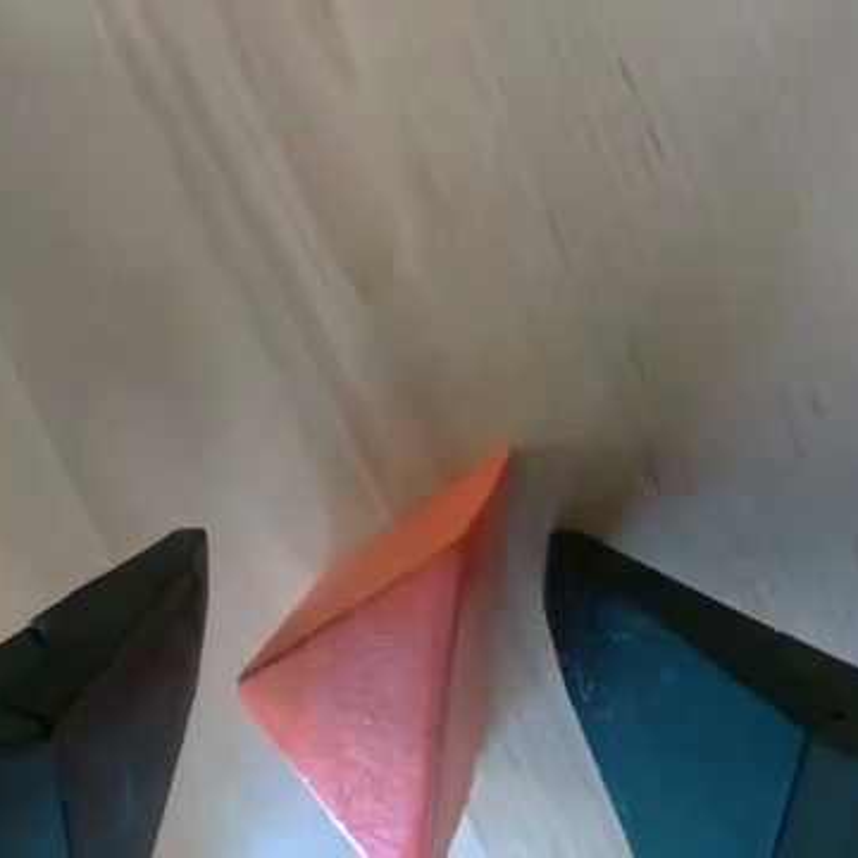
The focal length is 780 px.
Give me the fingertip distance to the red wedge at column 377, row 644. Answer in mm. 31
